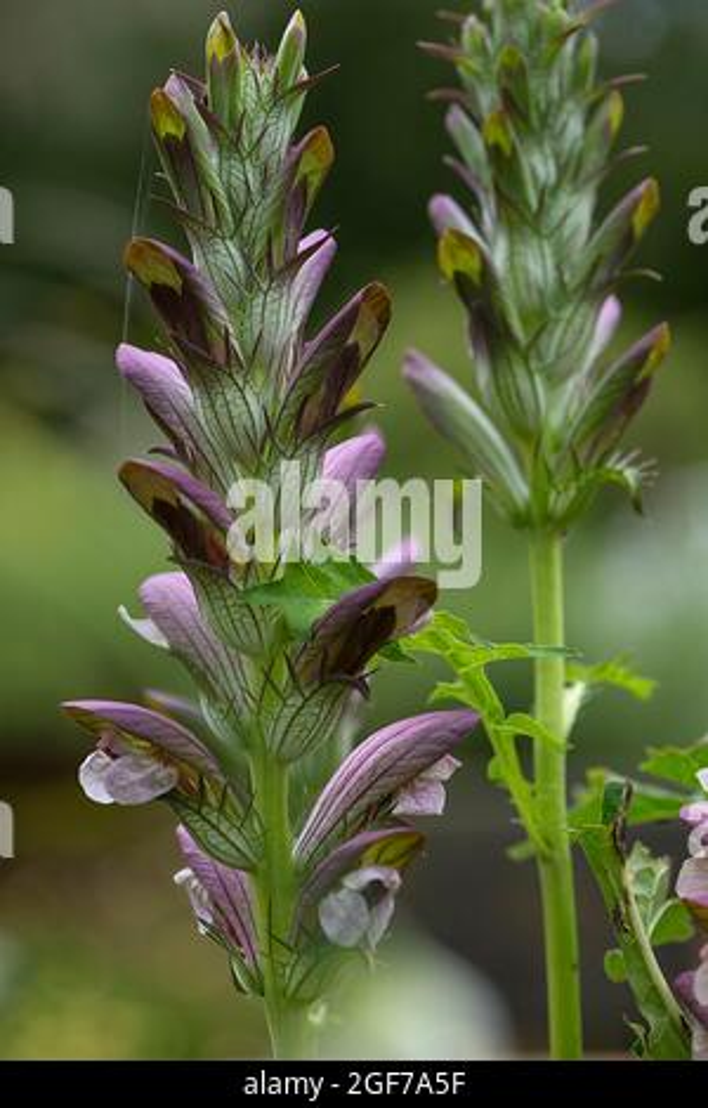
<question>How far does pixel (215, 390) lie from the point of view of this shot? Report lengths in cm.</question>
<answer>61.8 centimetres.</answer>
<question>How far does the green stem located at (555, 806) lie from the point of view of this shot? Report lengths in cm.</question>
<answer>75.2 centimetres.</answer>
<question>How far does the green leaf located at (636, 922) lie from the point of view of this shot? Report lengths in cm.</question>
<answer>64.9 centimetres.</answer>
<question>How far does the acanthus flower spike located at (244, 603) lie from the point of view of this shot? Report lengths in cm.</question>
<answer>61.6 centimetres.</answer>
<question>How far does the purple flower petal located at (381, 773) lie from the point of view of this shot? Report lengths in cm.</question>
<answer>63.4 centimetres.</answer>
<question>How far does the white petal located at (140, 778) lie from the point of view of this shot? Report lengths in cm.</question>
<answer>62.9 centimetres.</answer>
